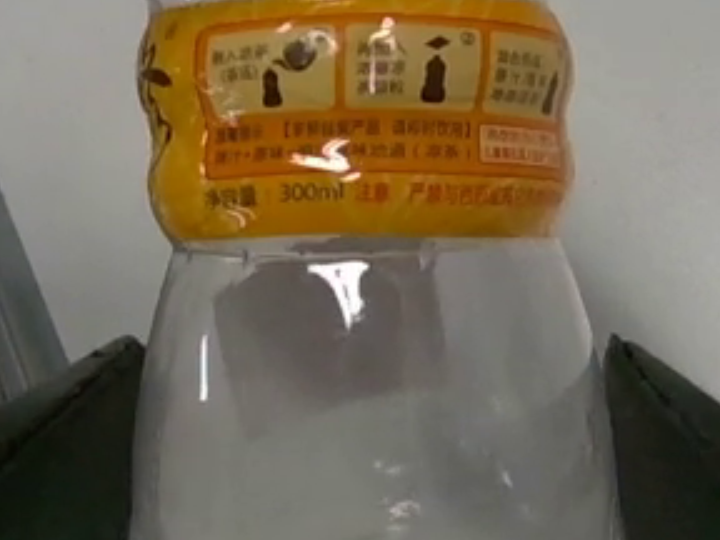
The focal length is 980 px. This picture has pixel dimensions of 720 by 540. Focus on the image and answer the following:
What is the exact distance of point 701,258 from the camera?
0.34m

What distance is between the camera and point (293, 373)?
5.01 inches

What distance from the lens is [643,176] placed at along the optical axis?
0.36 m

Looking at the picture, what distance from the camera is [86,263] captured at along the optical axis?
1.567 feet

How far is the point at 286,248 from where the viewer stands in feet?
0.41

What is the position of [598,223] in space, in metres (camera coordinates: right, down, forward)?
(0.089, -0.017, 0.359)

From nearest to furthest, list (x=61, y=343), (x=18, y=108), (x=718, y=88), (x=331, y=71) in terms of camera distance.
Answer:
(x=331, y=71) → (x=718, y=88) → (x=61, y=343) → (x=18, y=108)

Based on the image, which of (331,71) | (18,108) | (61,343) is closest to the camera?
(331,71)

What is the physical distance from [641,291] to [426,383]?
234 millimetres

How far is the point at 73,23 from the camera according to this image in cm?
54.9

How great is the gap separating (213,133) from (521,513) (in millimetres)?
63

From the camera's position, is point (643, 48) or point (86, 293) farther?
point (86, 293)

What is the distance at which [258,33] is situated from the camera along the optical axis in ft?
0.39

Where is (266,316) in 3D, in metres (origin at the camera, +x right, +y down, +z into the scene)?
(-0.012, 0.006, 0.128)

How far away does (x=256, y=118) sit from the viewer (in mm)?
120

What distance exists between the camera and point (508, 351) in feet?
0.42

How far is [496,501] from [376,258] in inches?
1.40

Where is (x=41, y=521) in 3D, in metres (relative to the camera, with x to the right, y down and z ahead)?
(-0.034, 0.027, 0.107)

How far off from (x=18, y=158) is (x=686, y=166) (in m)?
0.35

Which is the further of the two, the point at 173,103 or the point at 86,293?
the point at 86,293

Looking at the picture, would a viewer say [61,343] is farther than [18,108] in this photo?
No

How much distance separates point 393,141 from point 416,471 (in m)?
0.04

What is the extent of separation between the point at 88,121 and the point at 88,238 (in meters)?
0.07
